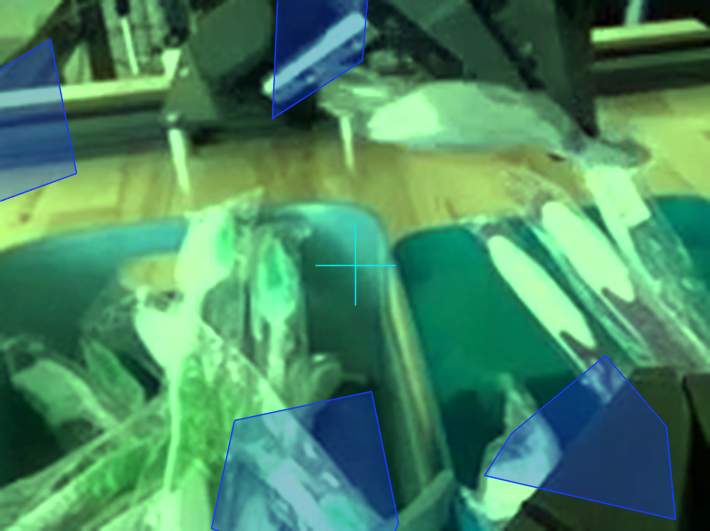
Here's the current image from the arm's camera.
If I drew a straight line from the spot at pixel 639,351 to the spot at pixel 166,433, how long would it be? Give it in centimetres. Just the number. 15.2
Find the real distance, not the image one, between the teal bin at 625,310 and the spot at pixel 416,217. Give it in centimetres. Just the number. 25.7
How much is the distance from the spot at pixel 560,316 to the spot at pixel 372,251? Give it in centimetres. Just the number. 7.5
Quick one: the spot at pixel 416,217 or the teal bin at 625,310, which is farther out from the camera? spot at pixel 416,217
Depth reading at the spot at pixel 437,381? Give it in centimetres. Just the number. 43.9
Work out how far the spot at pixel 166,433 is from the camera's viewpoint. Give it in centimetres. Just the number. 35.2
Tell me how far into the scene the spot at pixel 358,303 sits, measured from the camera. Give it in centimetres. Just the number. 42.3
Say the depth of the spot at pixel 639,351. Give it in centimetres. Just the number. 36.3
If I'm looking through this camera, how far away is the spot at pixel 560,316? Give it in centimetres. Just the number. 38.4
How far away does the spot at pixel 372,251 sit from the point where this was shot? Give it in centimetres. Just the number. 41.4
